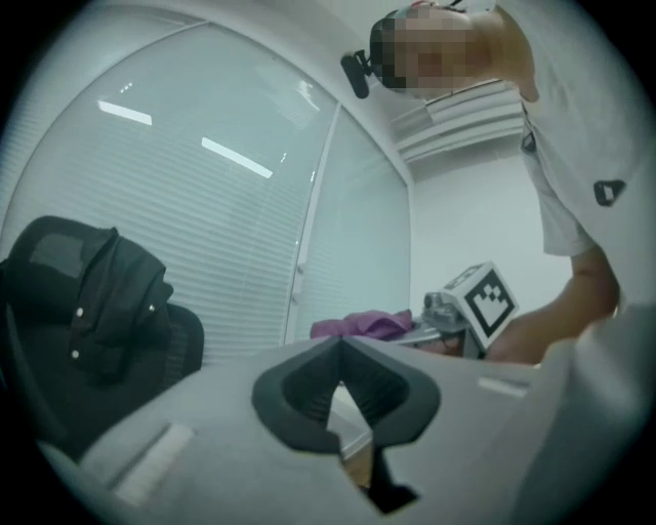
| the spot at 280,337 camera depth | 49 centimeters |
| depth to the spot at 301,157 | 62 centimeters |
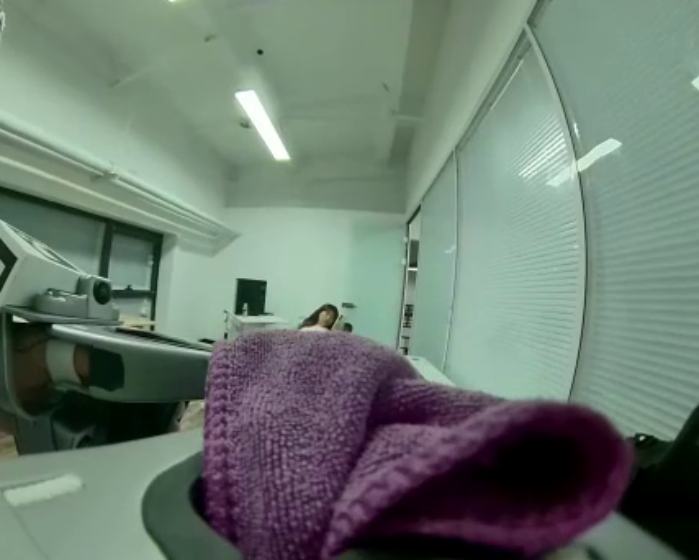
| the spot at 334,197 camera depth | 395 centimeters |
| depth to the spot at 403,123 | 302 centimeters |
